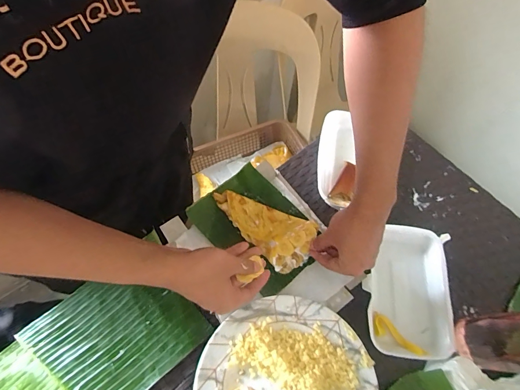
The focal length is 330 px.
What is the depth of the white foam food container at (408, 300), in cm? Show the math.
Endpoints: (403, 225), (410, 359)
True size: about 19.0 cm
Size in the image = sqrt((410 - 403)^2 + (359 - 225)^2) = 134 px
Depth = focal length * true size / size in the image = 330 * 19.0 / 134 = 46.8 cm
